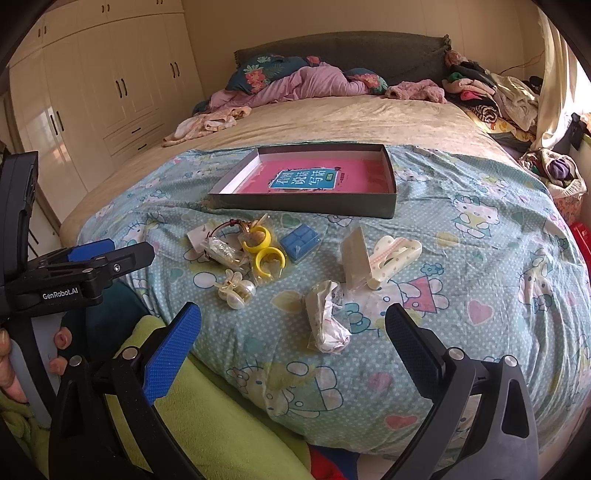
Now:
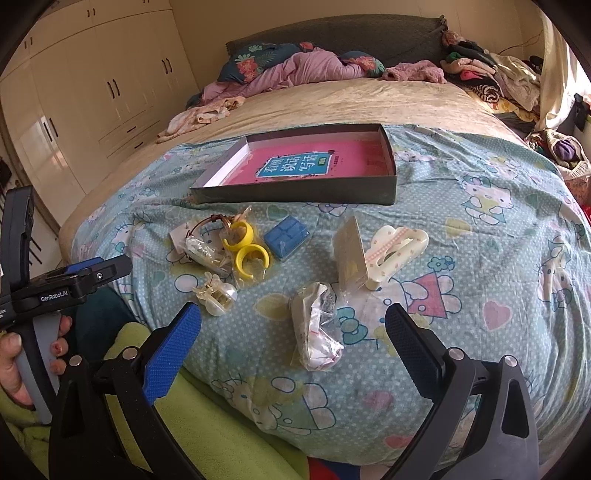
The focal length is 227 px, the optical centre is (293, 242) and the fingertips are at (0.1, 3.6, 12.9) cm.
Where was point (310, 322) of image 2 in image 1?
[324, 312]
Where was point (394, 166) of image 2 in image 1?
[394, 184]
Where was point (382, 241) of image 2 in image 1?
[383, 248]
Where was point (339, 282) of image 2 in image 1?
[346, 282]
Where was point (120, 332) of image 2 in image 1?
[138, 323]
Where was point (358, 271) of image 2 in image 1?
[362, 272]
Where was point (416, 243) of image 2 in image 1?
[411, 251]
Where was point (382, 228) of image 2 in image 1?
[383, 237]
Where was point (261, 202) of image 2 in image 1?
[275, 211]
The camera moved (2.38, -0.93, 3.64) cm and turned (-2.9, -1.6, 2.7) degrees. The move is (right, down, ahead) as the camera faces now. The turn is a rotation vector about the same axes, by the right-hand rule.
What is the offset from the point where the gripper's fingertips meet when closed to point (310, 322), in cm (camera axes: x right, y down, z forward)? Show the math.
Match in image 1: (324, 312)
Lens distortion: small
Without the rotation = (324, 312) rotated by (2.9, 1.6, -2.7) degrees = (333, 298)
Shift in y = 298 - 322 = -24 px
Pixels from centre = 298 - 242 = 56 px
Depth = (focal length * move down - pixels from centre * move ahead) / shift = (227 * (-0.93) - 56 * 3.64) / (-24) = (-211.11 - 203.84) / (-24) = -414.95 / (-24) = 17.3 cm
Right of the camera ~ 1.3 cm
Down from the camera ~ 6.4 cm
From the fingertips = (right, down, depth) - fingertips = (1.3, 6.4, 17.3) - (0.1, 3.6, 12.9) = (1.2, 2.8, 4.4) cm
Would closing now pinch that exact spot? no
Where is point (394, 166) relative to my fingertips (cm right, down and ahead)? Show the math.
Match in image 1: (394, 184)
Lens distortion: too large to triangulate
Depth ~ 25.6 cm
Right of the camera ~ 12.8 cm
Down from the camera ~ -9.6 cm
From the fingertips = (right, down, depth) - fingertips = (12.8, -9.6, 25.6) - (0.1, 3.6, 12.9) = (12.7, -13.2, 12.7) cm
Would closing now pinch that exact spot? no
